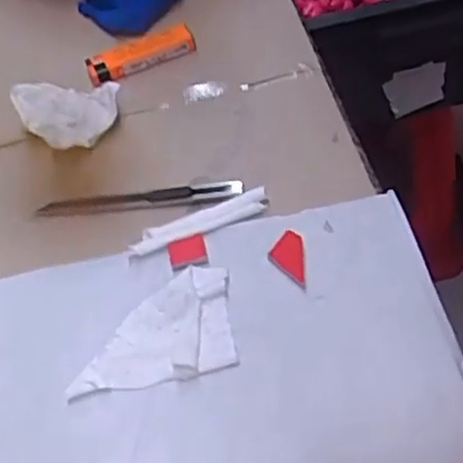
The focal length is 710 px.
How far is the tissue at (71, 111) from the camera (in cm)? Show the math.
Opposite edges: (17, 113), (118, 111)
Real size ≈ 7.0 cm
Size in pixels = sqrt((118 - 17)^2 + (113 - 111)^2) = 101 px
Depth = focal length * real size / size in pixels = 710 * 7.0 / 101 = 49.2 cm
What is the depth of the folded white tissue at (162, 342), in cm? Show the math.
Opposite edges: (65, 391), (237, 353)
Real size ≈ 9.9 cm
Size in pixels = sqrt((237 - 65)^2 + (391 - 353)^2) = 176 px
Depth = focal length * real size / size in pixels = 710 * 9.9 / 176 = 39.9 cm
